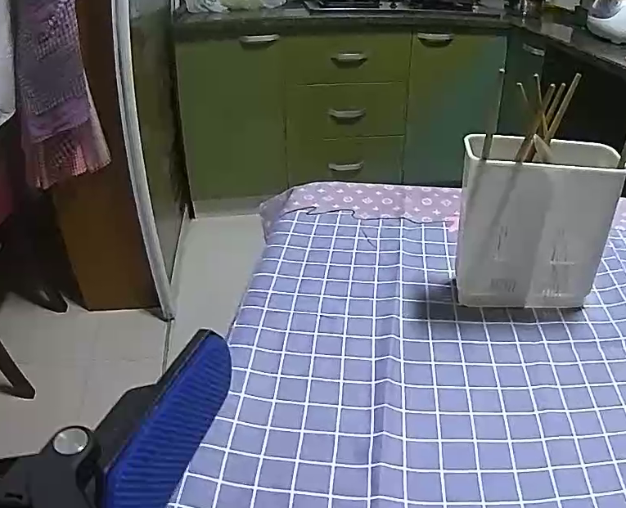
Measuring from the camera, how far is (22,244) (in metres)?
1.523

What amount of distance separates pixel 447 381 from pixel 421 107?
166.9cm

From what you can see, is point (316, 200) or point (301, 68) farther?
point (301, 68)

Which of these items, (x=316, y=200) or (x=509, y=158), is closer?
(x=509, y=158)

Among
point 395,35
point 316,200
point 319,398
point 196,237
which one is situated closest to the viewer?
point 319,398

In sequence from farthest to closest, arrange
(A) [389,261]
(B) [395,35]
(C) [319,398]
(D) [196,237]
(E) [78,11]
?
(D) [196,237]
(B) [395,35]
(E) [78,11]
(A) [389,261]
(C) [319,398]

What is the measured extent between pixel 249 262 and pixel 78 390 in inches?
30.76

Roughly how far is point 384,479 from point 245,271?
4.900 feet

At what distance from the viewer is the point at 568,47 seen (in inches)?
53.01

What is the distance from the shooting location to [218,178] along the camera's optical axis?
199.5 cm

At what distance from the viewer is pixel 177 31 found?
1.639 metres

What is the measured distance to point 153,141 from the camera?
1.519 m

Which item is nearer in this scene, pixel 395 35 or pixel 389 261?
pixel 389 261

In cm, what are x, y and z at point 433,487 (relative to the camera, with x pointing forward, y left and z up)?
(32.0, -7.5, -16.6)

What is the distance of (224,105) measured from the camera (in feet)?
5.945

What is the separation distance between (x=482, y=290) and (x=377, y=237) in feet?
0.540

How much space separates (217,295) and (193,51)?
85.6 cm

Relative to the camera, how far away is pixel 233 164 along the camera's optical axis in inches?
77.32

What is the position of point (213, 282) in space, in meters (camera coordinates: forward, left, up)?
(1.745, 0.349, -0.103)

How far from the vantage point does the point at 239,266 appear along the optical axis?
5.974 ft

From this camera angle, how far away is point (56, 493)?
6.8 centimetres

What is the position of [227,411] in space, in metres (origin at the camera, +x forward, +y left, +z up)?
(0.390, 0.073, -0.125)

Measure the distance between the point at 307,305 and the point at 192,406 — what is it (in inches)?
15.45
